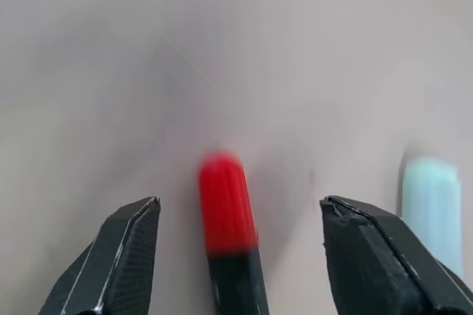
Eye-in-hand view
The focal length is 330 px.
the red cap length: 38 mm.
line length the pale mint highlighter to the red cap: 112 mm.
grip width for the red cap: 18 mm.
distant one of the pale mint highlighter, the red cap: The pale mint highlighter.
